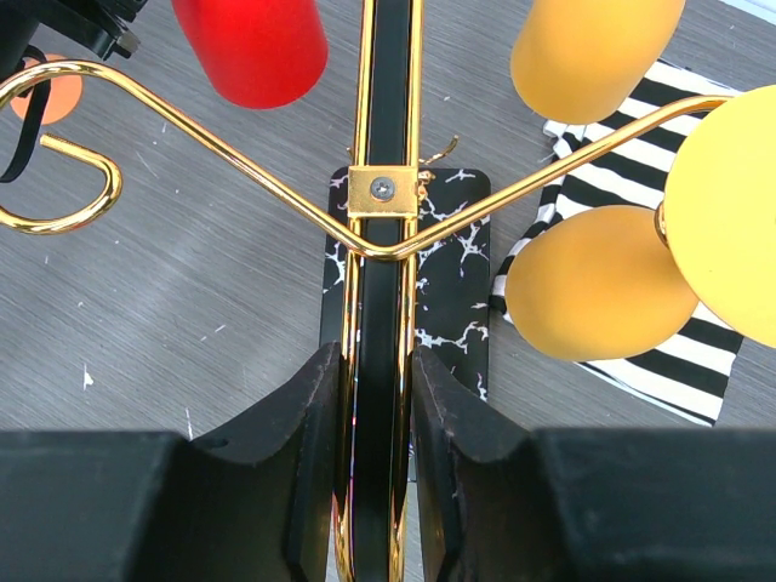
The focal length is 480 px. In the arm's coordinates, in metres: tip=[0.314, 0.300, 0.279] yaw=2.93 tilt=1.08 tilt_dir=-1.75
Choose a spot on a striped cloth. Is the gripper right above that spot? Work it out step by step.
Striped cloth: pixel (683, 376)
Going straight down, the gripper lands at: (374, 353)
Gap right in the picture ≈ 0.235 m
Gap up in the picture ≈ 0.002 m
Picture right, in the arm's axes = (cos(yaw), sin(yaw)) = (cos(2.93), sin(2.93)) = (-0.978, 0.210)
Picture up, in the arm's axes = (-sin(yaw), cos(yaw)) = (-0.210, -0.978)
Move = gap right · picture right + gap up · picture up = 0.235 · (-0.978, 0.210) + 0.002 · (-0.210, -0.978) = (-0.230, 0.047) m
Target = tip + move = (0.314, 0.300) + (-0.230, 0.047) = (0.084, 0.347) m
Distance to move = √((-0.230)² + 0.047²) = 0.235 m
Lined up (within 0.02 m)? 0.235 ≥ 0.02, so no
